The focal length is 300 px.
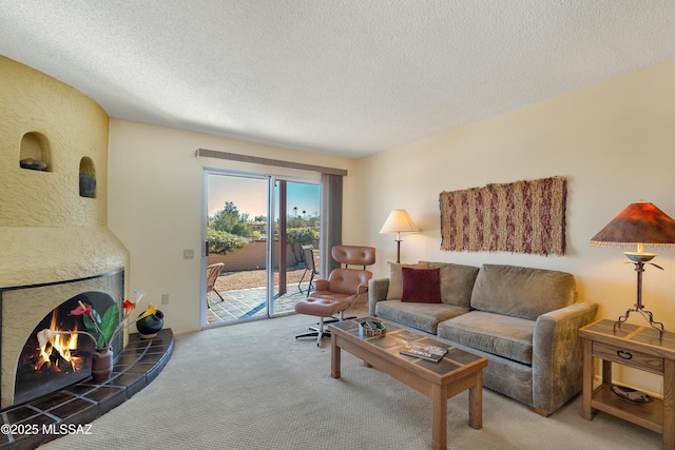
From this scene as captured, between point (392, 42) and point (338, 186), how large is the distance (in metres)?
3.07

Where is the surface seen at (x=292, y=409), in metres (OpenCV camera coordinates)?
(-0.31, 1.29, 2.12)

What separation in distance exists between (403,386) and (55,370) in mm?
2650

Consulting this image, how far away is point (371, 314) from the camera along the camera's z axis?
3592 mm

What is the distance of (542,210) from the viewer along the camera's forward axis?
2.89 meters

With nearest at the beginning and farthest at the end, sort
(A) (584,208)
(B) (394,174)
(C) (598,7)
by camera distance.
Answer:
(C) (598,7)
(A) (584,208)
(B) (394,174)

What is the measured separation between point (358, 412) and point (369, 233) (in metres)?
3.08

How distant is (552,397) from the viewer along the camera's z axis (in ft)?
6.68

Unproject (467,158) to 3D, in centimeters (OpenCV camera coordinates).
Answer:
(152, -78, 356)

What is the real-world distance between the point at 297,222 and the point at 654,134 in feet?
12.8

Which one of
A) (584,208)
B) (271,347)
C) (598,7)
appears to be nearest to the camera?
(598,7)

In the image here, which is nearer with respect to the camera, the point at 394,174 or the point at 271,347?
the point at 271,347

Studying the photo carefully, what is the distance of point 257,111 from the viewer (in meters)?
3.14

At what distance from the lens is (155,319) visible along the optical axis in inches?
127

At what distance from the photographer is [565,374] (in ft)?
7.02

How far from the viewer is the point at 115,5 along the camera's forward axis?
1.67m

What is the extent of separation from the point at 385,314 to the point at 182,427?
2069 mm

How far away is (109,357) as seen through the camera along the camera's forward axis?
7.85 ft

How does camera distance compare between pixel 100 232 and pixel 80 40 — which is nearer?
pixel 80 40

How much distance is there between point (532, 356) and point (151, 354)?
125 inches

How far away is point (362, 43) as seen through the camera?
2.02 metres

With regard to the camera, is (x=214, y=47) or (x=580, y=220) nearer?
(x=214, y=47)

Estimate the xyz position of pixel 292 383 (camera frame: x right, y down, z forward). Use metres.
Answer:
(-0.37, 1.30, 2.50)
